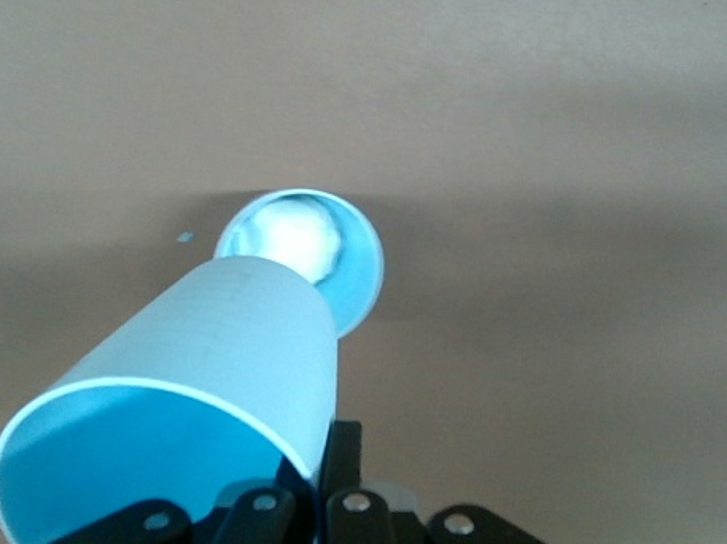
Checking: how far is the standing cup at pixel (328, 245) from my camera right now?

I'd estimate 14.4 inches.

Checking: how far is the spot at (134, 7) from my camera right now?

I'd estimate 12.4 inches.

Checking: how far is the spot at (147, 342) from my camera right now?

I'd estimate 5.2 inches.

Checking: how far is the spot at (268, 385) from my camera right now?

I'd estimate 5.0 inches.

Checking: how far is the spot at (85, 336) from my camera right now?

I'd estimate 13.9 inches.

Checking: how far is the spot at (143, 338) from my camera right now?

I'd estimate 5.3 inches.

